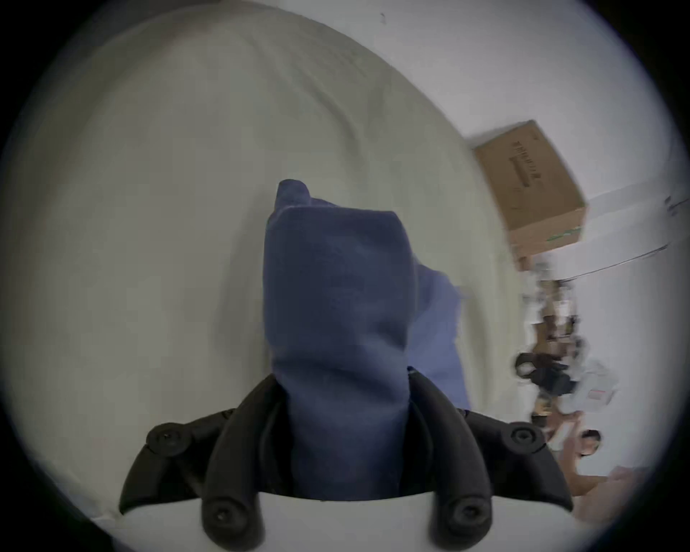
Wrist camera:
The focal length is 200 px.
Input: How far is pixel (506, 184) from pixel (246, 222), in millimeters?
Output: 1236 mm
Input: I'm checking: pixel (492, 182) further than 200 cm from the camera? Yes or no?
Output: no
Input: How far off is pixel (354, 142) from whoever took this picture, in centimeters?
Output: 22.2 cm
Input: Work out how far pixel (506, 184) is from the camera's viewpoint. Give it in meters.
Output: 0.798 m
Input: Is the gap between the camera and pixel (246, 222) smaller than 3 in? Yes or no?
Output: no
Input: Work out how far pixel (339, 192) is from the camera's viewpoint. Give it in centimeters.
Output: 18.9 cm
